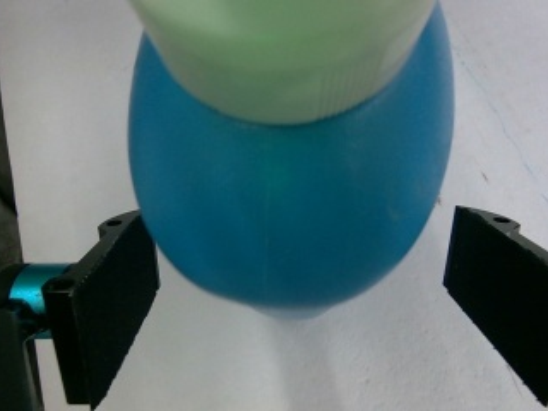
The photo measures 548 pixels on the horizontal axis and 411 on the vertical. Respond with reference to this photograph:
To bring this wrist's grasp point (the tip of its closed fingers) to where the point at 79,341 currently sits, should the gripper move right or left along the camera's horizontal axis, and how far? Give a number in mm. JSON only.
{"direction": "left", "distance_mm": 40}

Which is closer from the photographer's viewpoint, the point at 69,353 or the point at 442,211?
the point at 69,353

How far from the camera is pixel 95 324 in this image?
0.230 feet

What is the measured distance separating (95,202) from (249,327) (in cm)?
12.2

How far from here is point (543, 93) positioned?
0.751 feet

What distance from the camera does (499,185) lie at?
0.703 ft

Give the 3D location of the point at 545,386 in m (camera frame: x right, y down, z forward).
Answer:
(0.051, 0.034, 0.071)

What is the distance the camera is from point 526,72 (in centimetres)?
23.4

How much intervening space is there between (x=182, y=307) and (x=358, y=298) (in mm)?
97

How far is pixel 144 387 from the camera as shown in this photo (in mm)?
194

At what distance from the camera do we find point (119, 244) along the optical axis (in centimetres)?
8.2

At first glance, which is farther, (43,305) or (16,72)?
(16,72)

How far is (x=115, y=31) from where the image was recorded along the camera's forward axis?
26.4cm

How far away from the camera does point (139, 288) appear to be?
92mm

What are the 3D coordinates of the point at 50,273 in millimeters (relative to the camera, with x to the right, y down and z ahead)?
(-46, 14, 74)

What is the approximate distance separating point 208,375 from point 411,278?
0.120m

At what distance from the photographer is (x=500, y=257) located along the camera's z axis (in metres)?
0.083

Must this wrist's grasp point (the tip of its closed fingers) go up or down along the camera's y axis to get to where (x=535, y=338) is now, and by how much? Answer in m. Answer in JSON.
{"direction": "down", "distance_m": 0.019}

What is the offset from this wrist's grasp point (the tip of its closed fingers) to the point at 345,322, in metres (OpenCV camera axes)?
(0.032, 0.056, 0.086)

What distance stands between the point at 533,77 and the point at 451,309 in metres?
0.153

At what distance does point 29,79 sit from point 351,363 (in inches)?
11.10

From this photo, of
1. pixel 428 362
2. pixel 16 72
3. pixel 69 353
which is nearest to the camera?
pixel 69 353

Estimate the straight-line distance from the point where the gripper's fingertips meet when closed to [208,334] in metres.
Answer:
0.116

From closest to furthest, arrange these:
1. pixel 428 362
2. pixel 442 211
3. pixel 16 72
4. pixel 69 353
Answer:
1. pixel 69 353
2. pixel 428 362
3. pixel 442 211
4. pixel 16 72

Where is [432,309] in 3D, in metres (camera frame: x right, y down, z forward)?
(0.083, 0.054, 0.198)

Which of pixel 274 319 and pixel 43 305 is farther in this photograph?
pixel 274 319

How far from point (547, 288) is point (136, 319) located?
0.286ft
